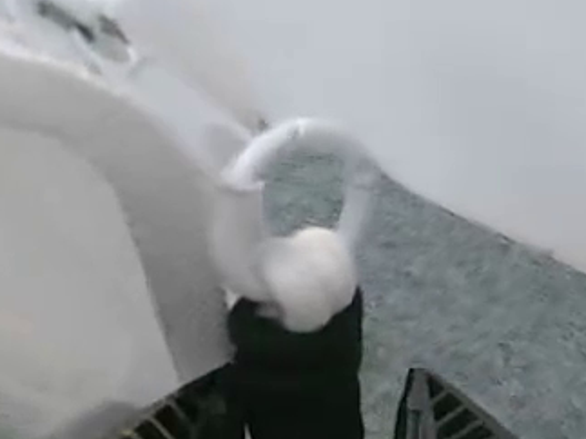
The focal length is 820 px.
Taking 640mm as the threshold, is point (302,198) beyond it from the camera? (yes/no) no
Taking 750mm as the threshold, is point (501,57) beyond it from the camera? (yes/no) no
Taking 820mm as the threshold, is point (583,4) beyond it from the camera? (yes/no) no
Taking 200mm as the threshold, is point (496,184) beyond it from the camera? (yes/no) yes
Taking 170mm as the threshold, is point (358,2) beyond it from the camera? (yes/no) yes
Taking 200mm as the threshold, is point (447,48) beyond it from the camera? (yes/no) yes
